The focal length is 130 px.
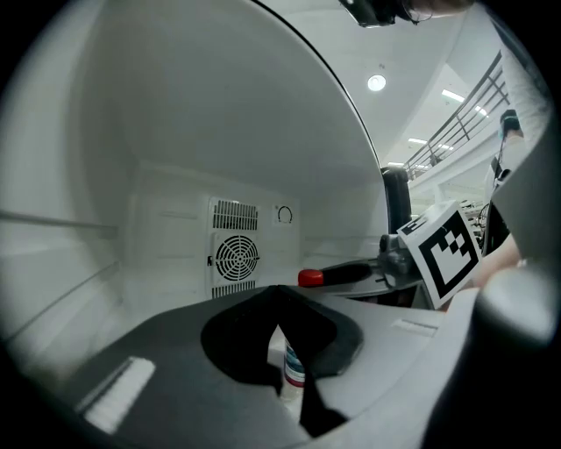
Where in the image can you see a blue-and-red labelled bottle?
(294, 363)

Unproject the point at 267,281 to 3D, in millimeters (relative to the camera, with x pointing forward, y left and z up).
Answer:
(271, 18, -127)

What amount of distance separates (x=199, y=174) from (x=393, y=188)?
0.36m

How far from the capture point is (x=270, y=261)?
0.917 feet

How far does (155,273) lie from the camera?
0.477 ft

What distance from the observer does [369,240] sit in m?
0.22

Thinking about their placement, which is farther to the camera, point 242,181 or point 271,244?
point 271,244

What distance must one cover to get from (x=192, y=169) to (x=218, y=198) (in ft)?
0.21

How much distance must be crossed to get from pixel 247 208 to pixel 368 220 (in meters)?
0.24

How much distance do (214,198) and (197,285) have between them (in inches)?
5.75

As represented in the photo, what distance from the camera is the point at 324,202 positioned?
299mm

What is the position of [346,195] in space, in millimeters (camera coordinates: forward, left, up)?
(260, -150, 55)

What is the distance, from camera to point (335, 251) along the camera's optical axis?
0.894 feet

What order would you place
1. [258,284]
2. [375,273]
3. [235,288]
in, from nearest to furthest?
[375,273]
[235,288]
[258,284]

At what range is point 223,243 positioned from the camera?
0.702ft

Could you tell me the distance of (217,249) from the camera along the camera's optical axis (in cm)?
20.8

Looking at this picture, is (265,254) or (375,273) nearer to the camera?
(375,273)

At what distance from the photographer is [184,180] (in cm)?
17.8
